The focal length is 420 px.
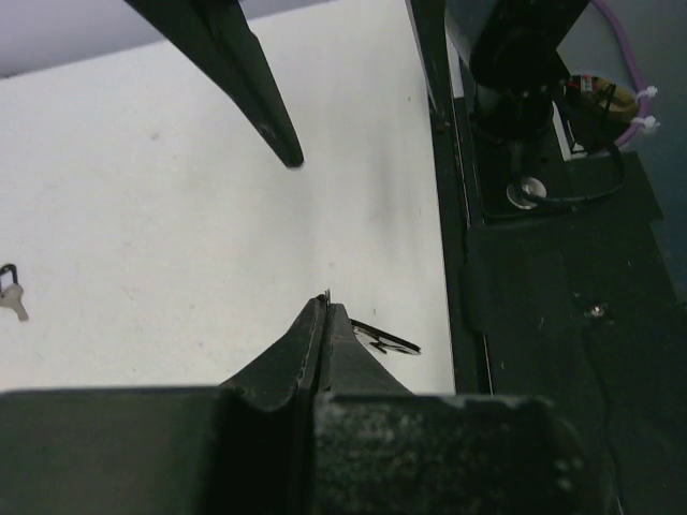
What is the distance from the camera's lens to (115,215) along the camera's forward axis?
0.453 m

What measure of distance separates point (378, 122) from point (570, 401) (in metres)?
0.295

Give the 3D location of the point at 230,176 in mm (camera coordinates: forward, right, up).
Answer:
(436, -115, 89)

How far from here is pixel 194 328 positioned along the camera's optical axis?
0.366 m

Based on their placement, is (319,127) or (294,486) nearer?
(294,486)

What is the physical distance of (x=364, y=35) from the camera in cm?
48.3

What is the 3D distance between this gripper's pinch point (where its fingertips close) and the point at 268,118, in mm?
77

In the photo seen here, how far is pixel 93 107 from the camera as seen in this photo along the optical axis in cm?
55.3

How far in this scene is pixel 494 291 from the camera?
1.047ft

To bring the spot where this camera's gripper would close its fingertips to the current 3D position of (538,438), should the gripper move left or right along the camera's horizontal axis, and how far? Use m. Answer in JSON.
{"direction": "right", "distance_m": 0.020}

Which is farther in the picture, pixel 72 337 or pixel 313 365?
pixel 72 337

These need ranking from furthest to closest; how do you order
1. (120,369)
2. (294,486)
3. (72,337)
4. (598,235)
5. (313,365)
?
(72,337) → (120,369) → (598,235) → (313,365) → (294,486)

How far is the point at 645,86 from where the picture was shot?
0.365m

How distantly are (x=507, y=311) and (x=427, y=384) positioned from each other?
0.261 feet

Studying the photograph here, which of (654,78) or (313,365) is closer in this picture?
(313,365)

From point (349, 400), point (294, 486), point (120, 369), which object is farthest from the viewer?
point (120, 369)

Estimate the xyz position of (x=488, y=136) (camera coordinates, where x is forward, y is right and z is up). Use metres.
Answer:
(0.363, 0.128, 0.108)

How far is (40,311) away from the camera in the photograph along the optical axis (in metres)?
0.418

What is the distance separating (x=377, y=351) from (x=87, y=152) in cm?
43.9

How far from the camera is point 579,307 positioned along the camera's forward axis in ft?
0.976

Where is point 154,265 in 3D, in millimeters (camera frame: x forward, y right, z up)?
(409, -182, -3)

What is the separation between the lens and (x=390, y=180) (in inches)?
15.19

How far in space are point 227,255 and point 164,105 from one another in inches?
9.85

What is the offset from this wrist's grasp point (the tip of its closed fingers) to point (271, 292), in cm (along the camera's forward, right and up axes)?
(21.4, -5.5, -0.9)

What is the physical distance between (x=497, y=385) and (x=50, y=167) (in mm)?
559

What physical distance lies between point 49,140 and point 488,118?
542mm

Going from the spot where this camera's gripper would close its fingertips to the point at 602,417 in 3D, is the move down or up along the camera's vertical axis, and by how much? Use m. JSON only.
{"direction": "down", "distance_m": 0.082}
